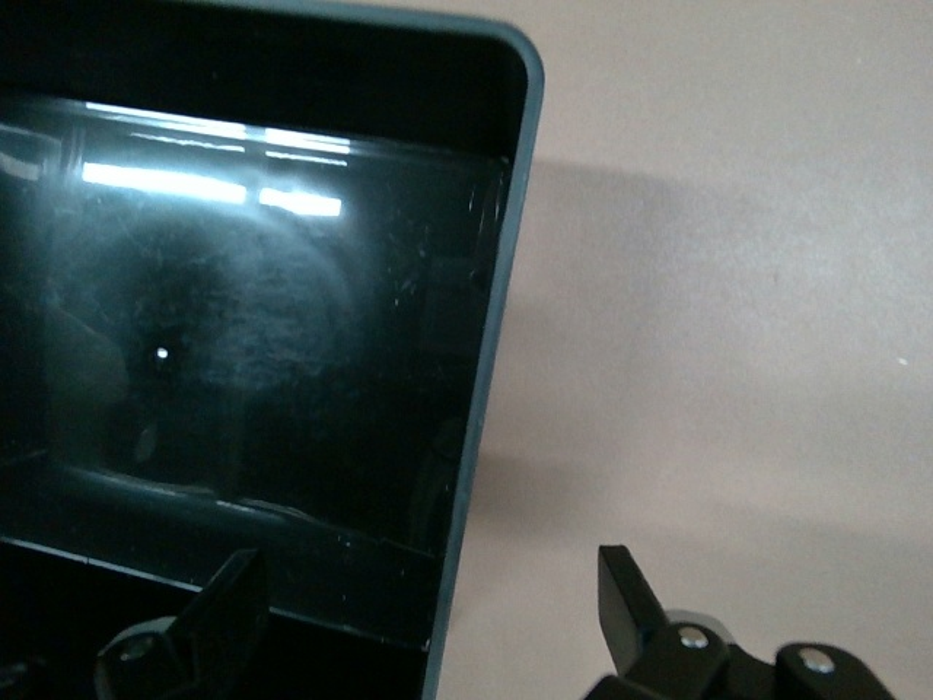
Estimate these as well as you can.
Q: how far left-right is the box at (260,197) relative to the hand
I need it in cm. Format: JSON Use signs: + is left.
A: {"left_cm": 7.8}
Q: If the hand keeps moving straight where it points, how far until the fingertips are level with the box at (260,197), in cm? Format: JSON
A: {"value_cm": 9.2}
